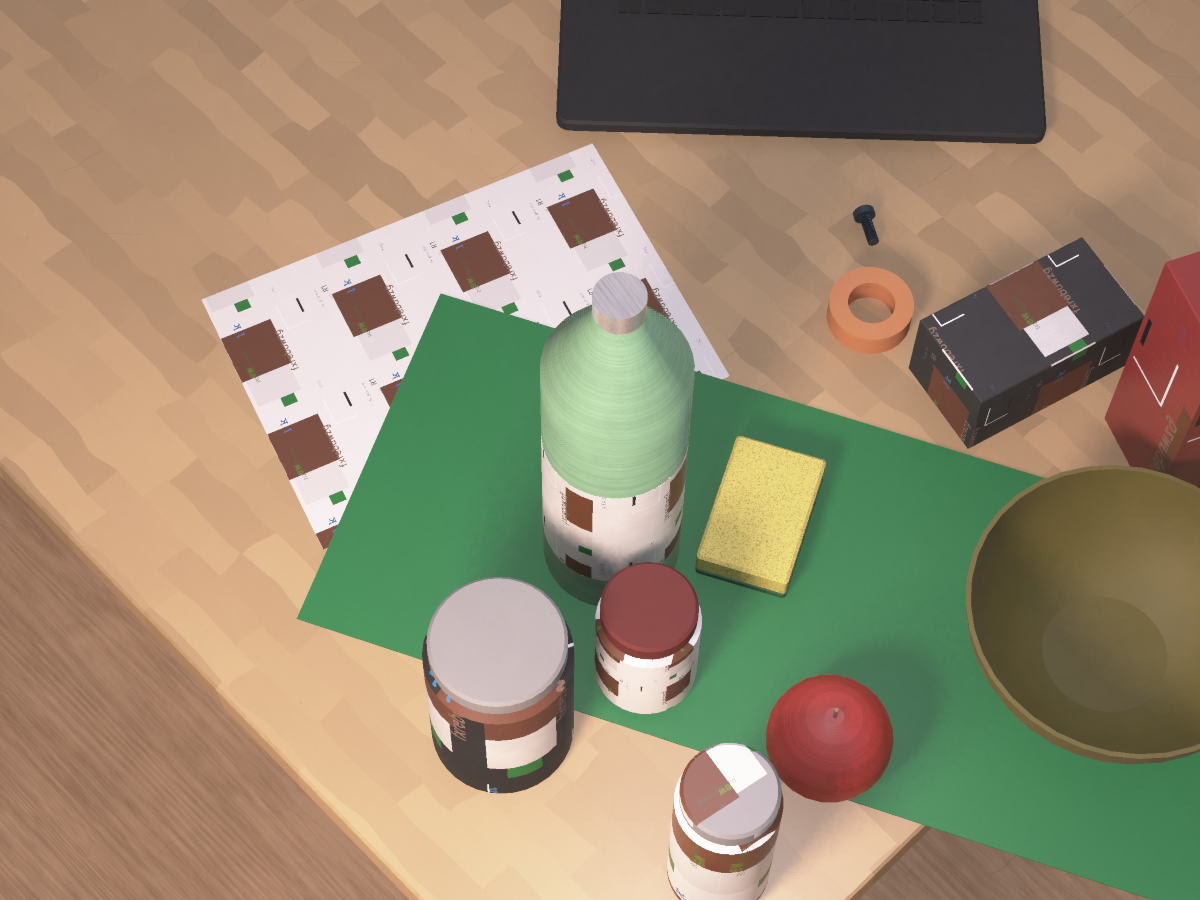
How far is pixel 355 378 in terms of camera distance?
1693 mm

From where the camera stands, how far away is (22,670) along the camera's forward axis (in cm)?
234.8

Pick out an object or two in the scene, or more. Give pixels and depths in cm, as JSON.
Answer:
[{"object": "sponge", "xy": [760, 516], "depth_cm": 161.9}, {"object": "bowl", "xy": [1095, 612], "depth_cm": 161.3}]

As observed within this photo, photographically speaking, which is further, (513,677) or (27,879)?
(27,879)

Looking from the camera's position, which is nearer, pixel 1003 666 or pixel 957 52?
pixel 1003 666

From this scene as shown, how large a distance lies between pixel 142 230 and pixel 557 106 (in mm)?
303

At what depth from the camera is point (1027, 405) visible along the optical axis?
1.67 m

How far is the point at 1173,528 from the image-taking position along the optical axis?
160.3 cm

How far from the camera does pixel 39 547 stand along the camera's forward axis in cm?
240.8

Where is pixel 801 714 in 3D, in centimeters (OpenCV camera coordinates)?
(12.1, 15.8, 151.0)

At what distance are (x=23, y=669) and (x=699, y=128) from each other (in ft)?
3.07

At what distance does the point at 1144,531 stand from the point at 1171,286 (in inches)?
7.04

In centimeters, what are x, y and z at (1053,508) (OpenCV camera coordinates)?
(28.8, 3.7, 159.9)

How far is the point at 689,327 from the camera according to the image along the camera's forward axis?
171.4cm

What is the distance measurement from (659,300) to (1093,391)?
0.30 metres

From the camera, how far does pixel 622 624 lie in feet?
4.93

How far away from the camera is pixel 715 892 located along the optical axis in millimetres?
1473
